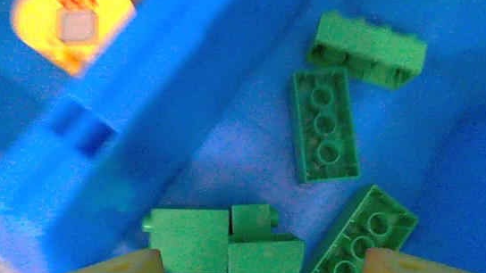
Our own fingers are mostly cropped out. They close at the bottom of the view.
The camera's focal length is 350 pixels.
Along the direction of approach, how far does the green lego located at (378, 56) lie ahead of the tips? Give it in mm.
Around 130 mm.
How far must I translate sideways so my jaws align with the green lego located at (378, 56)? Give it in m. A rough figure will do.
Right by 0.07 m.
